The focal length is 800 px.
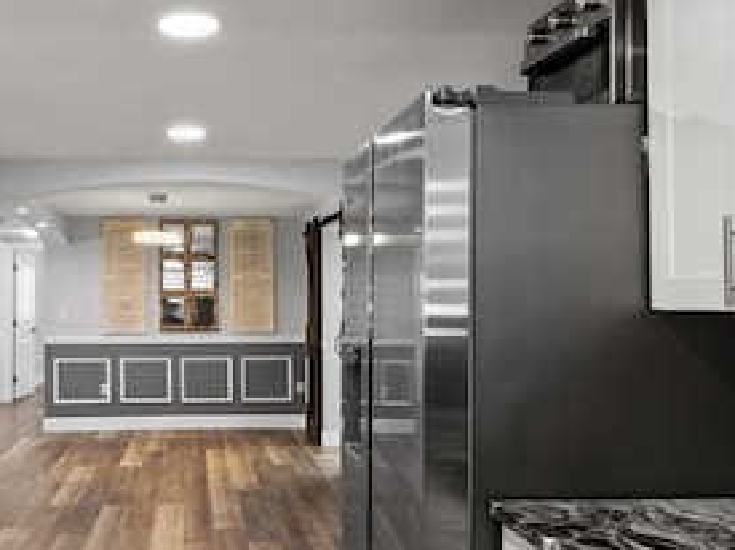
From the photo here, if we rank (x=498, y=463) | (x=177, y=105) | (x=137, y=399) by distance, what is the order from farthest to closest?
(x=137, y=399), (x=177, y=105), (x=498, y=463)

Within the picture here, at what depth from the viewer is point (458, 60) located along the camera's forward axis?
325 centimetres

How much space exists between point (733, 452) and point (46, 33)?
232 cm

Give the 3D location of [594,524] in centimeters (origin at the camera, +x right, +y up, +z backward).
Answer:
(42, -49, -166)

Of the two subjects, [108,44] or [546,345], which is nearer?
[546,345]

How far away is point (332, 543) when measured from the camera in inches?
177

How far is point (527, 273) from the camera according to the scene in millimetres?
1807

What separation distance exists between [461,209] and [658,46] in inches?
22.1

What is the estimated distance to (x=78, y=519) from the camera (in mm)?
4727

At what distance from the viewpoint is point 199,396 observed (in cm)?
822

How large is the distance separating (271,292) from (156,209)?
1.47 metres

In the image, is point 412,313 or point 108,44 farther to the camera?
point 108,44

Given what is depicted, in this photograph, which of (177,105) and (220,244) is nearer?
(177,105)

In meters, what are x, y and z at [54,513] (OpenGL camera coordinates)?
(-2.01, -1.54, -4.82)

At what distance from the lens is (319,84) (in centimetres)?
346

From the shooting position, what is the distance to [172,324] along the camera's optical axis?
27.1 ft

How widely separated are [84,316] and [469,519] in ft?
23.4

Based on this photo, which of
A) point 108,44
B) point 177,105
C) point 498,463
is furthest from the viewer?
point 177,105

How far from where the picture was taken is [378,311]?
7.26 ft

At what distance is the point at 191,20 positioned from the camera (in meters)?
2.59

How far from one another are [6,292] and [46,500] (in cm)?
576

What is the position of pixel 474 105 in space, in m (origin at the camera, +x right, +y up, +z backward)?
(0.21, 0.36, -1.79)

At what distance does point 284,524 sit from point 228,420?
11.5 ft
